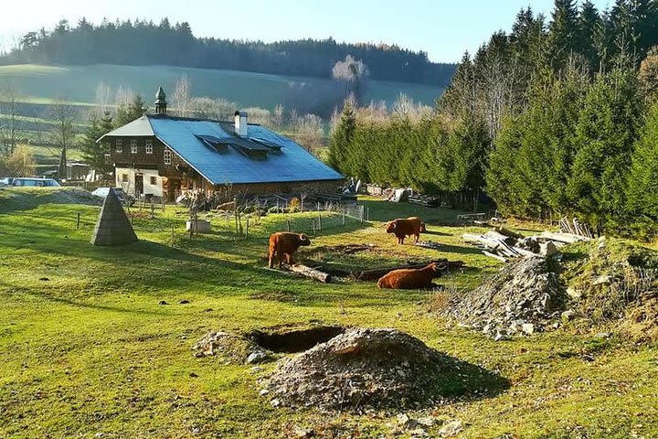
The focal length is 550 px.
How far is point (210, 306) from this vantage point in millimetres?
14953

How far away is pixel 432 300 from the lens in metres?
14.3

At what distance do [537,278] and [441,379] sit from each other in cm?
476

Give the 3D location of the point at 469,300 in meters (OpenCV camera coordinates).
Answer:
(3.38, 1.95, 13.21)

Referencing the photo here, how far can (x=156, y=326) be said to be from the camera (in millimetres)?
12875

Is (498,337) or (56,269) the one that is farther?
(56,269)

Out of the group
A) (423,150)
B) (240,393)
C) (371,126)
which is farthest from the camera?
(371,126)

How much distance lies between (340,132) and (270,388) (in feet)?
167

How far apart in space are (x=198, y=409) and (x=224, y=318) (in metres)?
5.33

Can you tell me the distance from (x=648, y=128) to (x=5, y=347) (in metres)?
25.3

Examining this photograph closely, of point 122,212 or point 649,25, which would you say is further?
point 649,25

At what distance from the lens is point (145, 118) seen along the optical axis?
147ft

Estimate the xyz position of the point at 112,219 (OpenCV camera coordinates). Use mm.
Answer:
(-8866, 19, 22469)

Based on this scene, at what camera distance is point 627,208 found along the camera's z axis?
24.6 m

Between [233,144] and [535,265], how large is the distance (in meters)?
34.4

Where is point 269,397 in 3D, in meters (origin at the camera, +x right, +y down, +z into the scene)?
(-0.93, 2.75, 8.47)

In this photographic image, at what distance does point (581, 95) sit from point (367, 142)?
86.2ft

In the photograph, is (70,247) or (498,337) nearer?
(498,337)

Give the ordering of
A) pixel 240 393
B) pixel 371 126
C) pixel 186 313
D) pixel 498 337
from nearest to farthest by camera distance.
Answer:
pixel 240 393, pixel 498 337, pixel 186 313, pixel 371 126

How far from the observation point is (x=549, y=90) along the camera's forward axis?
3838 cm

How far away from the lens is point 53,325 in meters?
13.0

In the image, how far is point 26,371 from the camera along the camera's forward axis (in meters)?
10.0

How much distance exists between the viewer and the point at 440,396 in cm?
839
